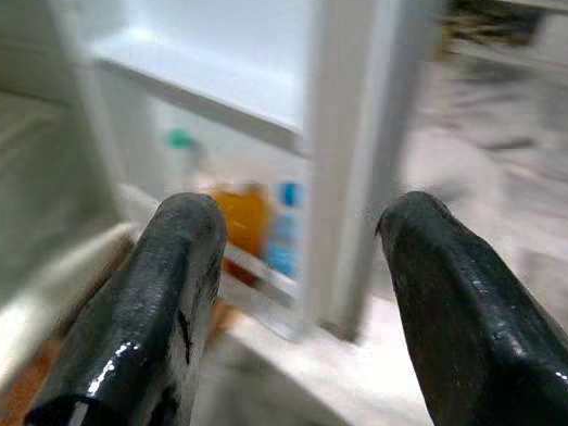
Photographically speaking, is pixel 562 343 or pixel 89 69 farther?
pixel 89 69

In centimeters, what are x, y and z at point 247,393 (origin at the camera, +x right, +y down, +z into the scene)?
(-7.1, 34.7, 85.8)

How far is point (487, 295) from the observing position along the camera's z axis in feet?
0.215

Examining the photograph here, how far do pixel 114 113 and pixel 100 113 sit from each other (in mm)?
19

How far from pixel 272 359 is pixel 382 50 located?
71.0 cm

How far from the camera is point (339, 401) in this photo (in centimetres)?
84.6

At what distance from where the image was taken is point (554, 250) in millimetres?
1104

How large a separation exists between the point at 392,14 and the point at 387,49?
25 mm

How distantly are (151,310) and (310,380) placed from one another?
34.32 inches

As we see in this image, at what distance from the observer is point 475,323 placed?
0.211ft

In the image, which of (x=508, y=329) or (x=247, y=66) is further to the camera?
(x=247, y=66)

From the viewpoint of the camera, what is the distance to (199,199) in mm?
96

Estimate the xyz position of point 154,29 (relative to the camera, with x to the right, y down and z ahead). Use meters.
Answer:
(-0.150, -0.213, 0.498)

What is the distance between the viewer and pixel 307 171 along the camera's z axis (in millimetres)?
403

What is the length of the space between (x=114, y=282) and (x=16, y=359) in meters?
0.657

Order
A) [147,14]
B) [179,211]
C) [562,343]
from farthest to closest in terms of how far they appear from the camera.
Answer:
[147,14] > [179,211] > [562,343]

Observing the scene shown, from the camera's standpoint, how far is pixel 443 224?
8.3cm

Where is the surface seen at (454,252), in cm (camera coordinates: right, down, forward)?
(2.7, 0.6, 7.2)

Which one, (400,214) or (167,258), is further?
(400,214)

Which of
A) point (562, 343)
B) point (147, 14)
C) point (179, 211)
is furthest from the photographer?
point (147, 14)

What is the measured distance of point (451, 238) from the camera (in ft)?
0.250

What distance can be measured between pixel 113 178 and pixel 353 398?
23.32 inches

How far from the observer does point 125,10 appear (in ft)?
1.613
